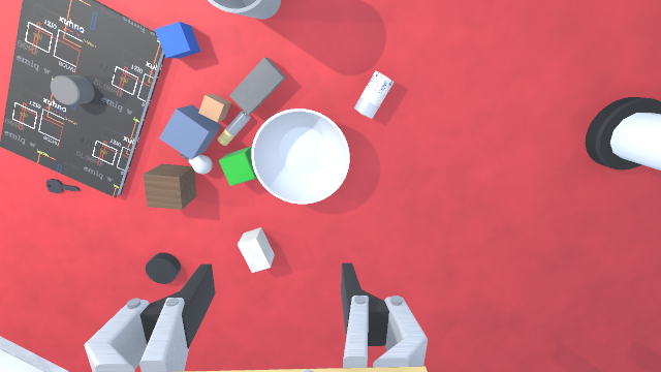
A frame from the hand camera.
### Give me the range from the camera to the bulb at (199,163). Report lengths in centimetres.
39.8 centimetres.

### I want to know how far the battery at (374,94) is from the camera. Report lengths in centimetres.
36.3 centimetres.

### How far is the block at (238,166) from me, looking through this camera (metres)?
0.386 metres.

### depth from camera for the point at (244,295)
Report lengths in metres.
0.499 metres.

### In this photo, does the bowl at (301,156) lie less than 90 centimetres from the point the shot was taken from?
Yes.

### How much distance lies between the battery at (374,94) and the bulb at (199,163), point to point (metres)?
0.236 metres.

